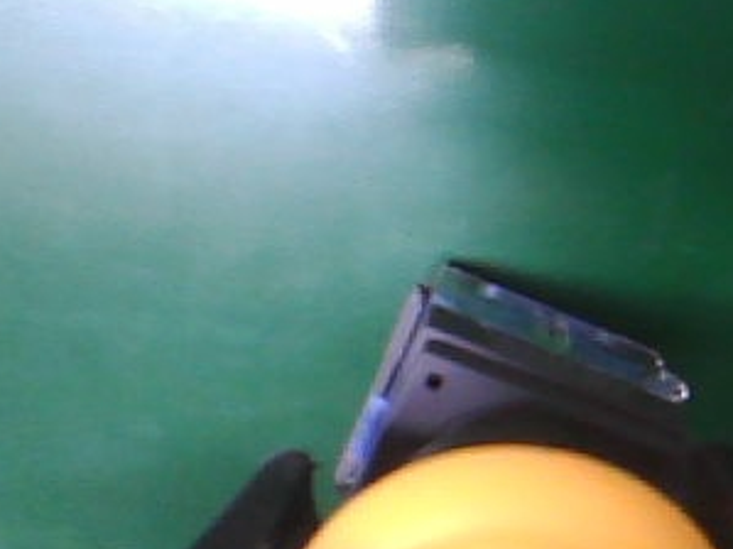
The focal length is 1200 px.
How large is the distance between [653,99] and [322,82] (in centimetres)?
4.4

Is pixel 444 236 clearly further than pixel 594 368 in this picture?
Yes

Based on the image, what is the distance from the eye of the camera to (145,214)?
0.552 feet

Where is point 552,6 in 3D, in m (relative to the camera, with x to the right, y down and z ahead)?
(0.024, -0.035, 0.155)

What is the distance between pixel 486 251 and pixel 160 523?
0.061m

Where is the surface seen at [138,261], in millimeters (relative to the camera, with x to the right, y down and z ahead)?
(-31, -2, 170)

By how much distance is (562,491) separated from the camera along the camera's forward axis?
0.298 ft

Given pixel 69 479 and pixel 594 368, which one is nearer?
pixel 594 368

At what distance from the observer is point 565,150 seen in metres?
0.159

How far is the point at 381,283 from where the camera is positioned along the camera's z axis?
166mm

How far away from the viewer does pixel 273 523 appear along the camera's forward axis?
9.9cm

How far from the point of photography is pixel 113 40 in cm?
16.3

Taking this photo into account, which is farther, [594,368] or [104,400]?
[104,400]

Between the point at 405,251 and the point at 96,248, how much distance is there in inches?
1.66

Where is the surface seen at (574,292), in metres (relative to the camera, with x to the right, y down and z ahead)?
(0.028, 0.003, 0.163)

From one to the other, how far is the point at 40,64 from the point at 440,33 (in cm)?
5.3

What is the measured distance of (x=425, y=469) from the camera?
94 millimetres

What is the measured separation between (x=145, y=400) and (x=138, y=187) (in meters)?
0.030

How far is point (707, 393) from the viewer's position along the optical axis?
0.163 m

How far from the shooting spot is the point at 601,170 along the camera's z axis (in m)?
0.159
